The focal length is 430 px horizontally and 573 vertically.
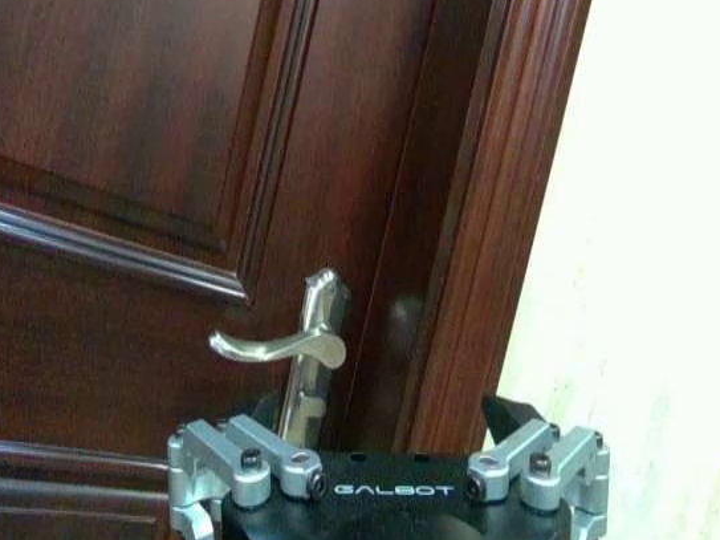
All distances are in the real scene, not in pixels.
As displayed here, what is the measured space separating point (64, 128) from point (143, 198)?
65mm

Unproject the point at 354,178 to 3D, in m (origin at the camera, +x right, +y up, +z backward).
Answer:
(-0.005, 0.065, -0.407)

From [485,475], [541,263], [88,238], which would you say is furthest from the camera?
[541,263]

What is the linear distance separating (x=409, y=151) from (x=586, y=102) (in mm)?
158

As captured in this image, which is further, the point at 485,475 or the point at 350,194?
the point at 350,194

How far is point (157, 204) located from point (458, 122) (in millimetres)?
251

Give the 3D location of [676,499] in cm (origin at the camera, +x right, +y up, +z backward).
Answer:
(36.4, -19.8, -49.9)

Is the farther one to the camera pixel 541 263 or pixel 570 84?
pixel 541 263

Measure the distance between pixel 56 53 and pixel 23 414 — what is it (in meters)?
0.206

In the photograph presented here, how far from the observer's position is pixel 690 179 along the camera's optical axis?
1.439 feet

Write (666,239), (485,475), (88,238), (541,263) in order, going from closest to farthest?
(485,475), (88,238), (541,263), (666,239)

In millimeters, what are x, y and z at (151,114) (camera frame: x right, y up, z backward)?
(-165, 92, -339)

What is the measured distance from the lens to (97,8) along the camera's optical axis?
316mm

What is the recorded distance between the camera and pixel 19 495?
337 millimetres

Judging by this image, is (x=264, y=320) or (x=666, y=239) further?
(x=666, y=239)

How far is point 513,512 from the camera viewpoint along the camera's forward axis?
0.119 meters

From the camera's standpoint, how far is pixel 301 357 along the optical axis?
39.5cm

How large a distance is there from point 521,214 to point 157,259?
0.295 m

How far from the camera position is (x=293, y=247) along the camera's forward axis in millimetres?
394

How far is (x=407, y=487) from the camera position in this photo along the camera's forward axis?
0.412 feet

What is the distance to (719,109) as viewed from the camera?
442mm

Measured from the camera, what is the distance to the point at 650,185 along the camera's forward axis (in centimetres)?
41.9

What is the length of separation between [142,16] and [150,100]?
4.7 centimetres
